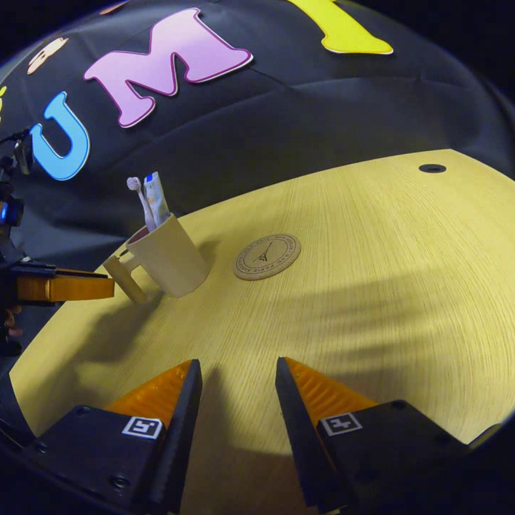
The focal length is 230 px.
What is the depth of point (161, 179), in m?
0.56
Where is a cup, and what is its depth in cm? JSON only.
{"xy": [164, 252], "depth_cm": 28.8}
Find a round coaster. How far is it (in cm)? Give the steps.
Position in the image: (270, 254)
Edge pixels: (235, 272), (298, 241)
Span in the image = sqrt((298 - 235)**2 + (272 - 241)**2) = 70 px
True span ~ 9.5 cm
Depth = focal length * true span / span in the image = 230 * 9.5 / 70 = 31.2 cm
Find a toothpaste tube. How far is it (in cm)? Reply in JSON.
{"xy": [151, 181], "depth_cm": 26.6}
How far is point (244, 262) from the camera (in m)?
0.31
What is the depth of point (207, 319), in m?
0.25
